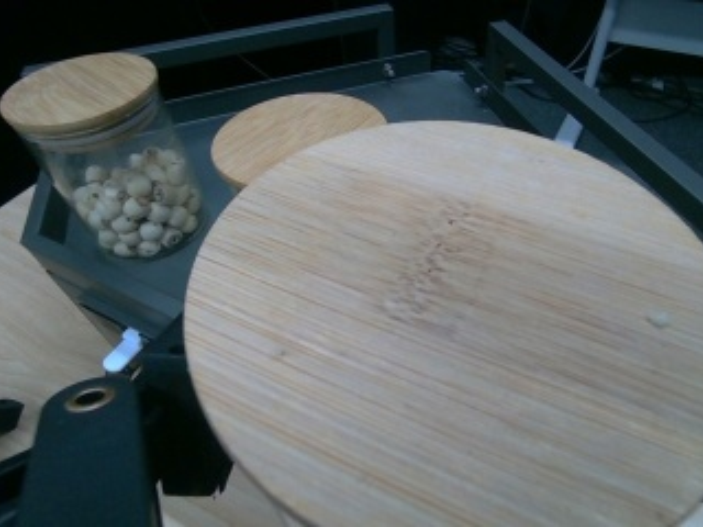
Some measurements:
- Which of these is closer to the viewer: the spot at 528,150 or the pale-bead jar at 113,165? Reply in plain English.
- Of the spot at 528,150 and the pale-bead jar at 113,165, the camera is closer to the spot at 528,150.
- Which of these is closer to the viewer: the spot at 113,286 or the spot at 515,229? Reply in plain English.
- Of the spot at 113,286 and the spot at 515,229, the camera is closer to the spot at 515,229.
- Find out if the spot at 644,363 is farther than 50 millimeters from the camera
- yes
- Looking at this photo, what's the depth of the spot at 640,233? Reply in plain English.
- The estimated depth of the spot at 640,233 from the camera is 78 millimeters.
- What distance is the spot at 297,321 from the camera at? Reply in plain English.
- The range from the camera to the spot at 297,321 is 72 millimeters.
- How far does the spot at 642,260 lie from the point of view of this shot? Reply in plain English.
- From the lens, the spot at 642,260 is about 75 millimeters away.
